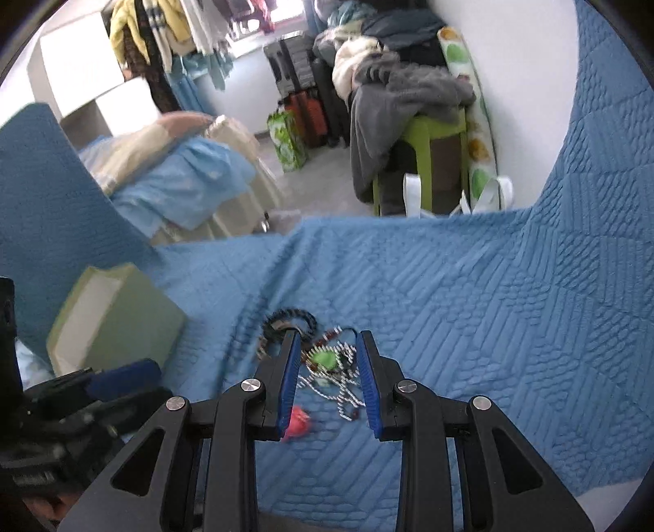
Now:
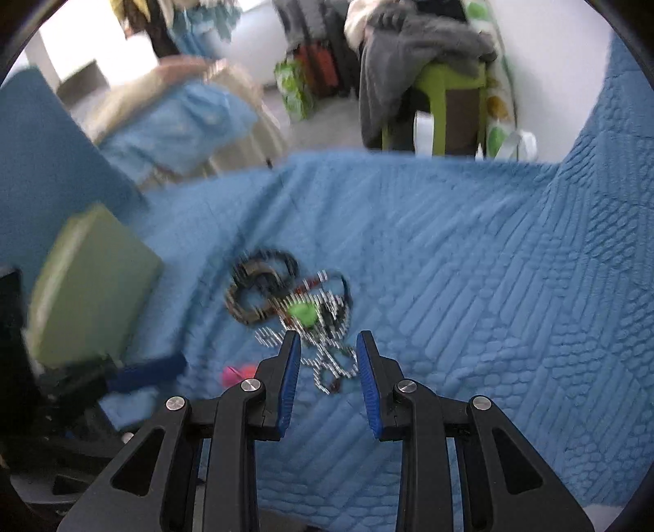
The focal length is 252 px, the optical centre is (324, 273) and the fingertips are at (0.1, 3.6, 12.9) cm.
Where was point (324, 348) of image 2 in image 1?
[344, 386]
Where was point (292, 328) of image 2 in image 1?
[318, 373]
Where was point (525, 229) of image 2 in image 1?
[501, 272]
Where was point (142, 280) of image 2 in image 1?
[172, 332]
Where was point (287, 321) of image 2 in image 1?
[313, 367]
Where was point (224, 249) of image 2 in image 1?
[249, 308]
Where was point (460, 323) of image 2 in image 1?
[449, 358]
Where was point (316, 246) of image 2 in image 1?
[329, 305]
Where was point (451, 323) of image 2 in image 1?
[443, 358]
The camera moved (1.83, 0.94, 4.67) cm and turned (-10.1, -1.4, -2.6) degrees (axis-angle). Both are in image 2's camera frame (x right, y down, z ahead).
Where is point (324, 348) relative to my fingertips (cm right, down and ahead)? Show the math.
Same point in image 1: (344, 386)
Lens distortion: small
Without the rotation = (344, 386) rotated by (10.1, 1.4, 2.6) degrees = (345, 337)
Parallax in x = 345 − 324 = 21 px
Pixels from centre = 345 − 324 = 21 px
Depth = (focal length × move right − pixels from centre × move ahead) / parallax = (252 × 1.83 − 21 × 4.67) / 21 = (461.16 − 98.07) / 21 = 363.09 / 21 = 17.3 cm
Right of the camera ≈ 0.0 cm
Down from the camera ≈ 5.3 cm
From the fingertips = (right, down, depth) − fingertips = (0.0, 5.3, 17.3) − (0.1, 3.6, 12.9) = (-0.1, 1.7, 4.4) cm
Between the fingers? no
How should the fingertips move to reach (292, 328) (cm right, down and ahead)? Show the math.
Same point in image 1: (318, 373)
Lens distortion: small
Without the rotation = (318, 373) rotated by (10.1, 1.4, 2.6) degrees = (321, 324)
Parallax in x = 321 − 292 = 29 px
Pixels from centre = 321 − 324 = -3 px
Depth = (focal length × move right − pixels from centre × move ahead) / parallax = (252 × 1.83 − (-3) × 4.67) / 29 = (461.16 − (-14.01)) / 29 = 475.17 / 29 = 16.4 cm
Right of the camera ≈ -2.2 cm
Down from the camera ≈ 3.7 cm
From the fingertips = (right, down, depth) − fingertips = (-2.2, 3.7, 16.4) − (0.1, 3.6, 12.9) = (-2.3, 0.1, 3.5) cm
Between the fingers? no
